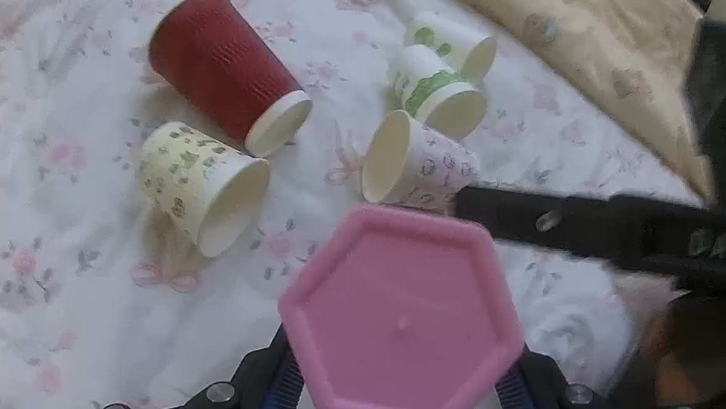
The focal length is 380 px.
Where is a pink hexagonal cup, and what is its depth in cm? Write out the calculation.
Pixel: (401, 321)
Endpoints: (295, 357), (506, 285)
Apparent size = sqrt((506 - 295)^2 + (357 - 285)^2) = 223 px
Actual size: about 4.5 cm
Distance = focal length * actual size / apparent size = 380 * 4.5 / 223 = 7.7 cm
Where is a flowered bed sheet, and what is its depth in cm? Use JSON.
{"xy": [82, 310], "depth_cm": 17.9}
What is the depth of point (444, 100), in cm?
29.4
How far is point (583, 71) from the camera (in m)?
0.45
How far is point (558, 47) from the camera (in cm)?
44.3
